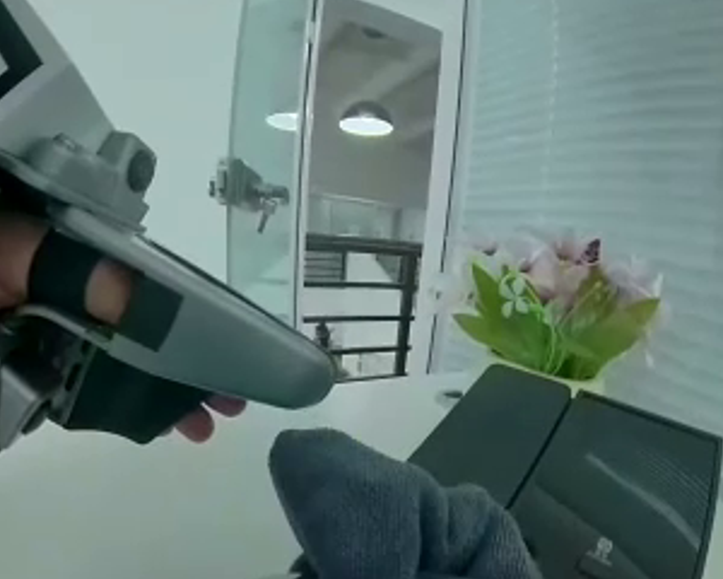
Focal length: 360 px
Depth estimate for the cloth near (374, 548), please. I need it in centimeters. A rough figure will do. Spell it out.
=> eight centimetres
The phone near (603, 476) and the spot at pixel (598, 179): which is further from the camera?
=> the spot at pixel (598, 179)
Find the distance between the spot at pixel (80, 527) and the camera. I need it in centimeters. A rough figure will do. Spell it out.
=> seventeen centimetres
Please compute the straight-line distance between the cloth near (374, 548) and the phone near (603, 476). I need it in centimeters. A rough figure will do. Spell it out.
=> ten centimetres
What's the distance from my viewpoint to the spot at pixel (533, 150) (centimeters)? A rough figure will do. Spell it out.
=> forty-seven centimetres
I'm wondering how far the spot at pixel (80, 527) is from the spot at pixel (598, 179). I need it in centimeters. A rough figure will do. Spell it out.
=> fifty-eight centimetres
